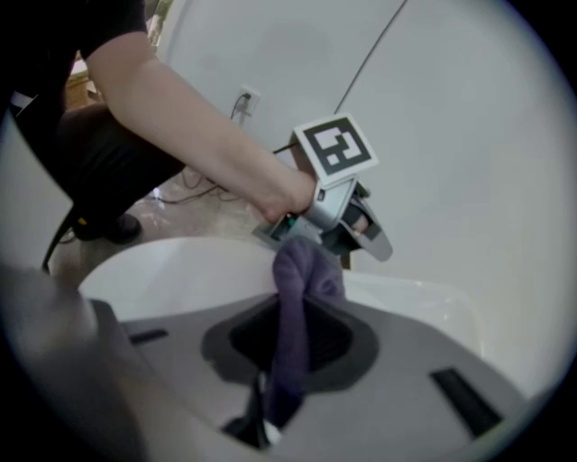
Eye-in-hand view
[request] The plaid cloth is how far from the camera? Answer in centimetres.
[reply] The camera can't see the plaid cloth from here.
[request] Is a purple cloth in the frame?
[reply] Yes.
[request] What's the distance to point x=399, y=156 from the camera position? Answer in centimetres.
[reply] Point x=399, y=156 has a depth from the camera of 42.7 cm.
